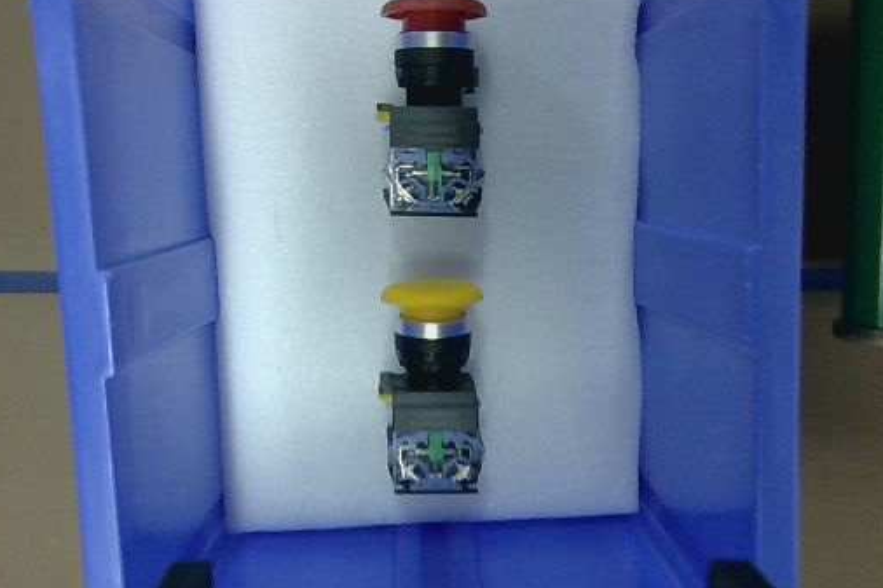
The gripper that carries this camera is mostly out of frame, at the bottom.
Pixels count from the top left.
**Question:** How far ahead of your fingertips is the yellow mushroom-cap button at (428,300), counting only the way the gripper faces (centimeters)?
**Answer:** 11.9

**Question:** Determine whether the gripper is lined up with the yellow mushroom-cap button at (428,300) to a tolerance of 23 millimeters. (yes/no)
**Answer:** no

